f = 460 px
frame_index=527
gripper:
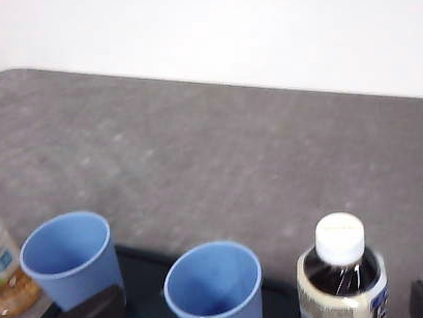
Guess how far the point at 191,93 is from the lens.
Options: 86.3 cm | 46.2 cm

86.3 cm

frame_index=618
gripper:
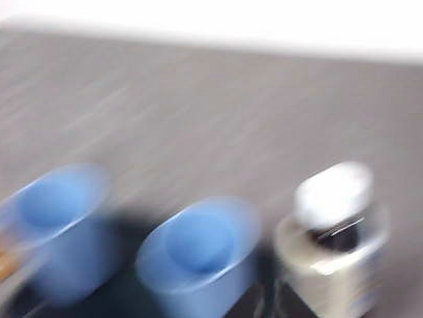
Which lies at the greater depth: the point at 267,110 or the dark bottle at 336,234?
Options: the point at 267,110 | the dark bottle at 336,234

the point at 267,110

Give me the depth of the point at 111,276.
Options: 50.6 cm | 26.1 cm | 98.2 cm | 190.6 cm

50.6 cm

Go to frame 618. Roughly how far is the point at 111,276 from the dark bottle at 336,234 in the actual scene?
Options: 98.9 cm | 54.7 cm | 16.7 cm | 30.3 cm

30.3 cm

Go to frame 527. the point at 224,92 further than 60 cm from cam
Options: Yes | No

Yes

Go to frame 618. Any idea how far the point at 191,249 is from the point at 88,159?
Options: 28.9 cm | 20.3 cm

28.9 cm

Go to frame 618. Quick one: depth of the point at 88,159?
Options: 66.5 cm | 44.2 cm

66.5 cm

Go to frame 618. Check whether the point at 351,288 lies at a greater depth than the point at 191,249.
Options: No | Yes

No

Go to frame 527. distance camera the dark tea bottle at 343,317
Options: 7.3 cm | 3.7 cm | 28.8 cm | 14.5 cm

28.8 cm

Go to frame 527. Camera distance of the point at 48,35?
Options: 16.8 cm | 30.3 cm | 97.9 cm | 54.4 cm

97.9 cm

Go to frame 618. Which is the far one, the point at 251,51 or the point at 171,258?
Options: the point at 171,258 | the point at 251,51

the point at 251,51

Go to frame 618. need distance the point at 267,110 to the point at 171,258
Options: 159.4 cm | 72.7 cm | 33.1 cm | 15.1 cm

33.1 cm

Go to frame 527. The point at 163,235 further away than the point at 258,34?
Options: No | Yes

No

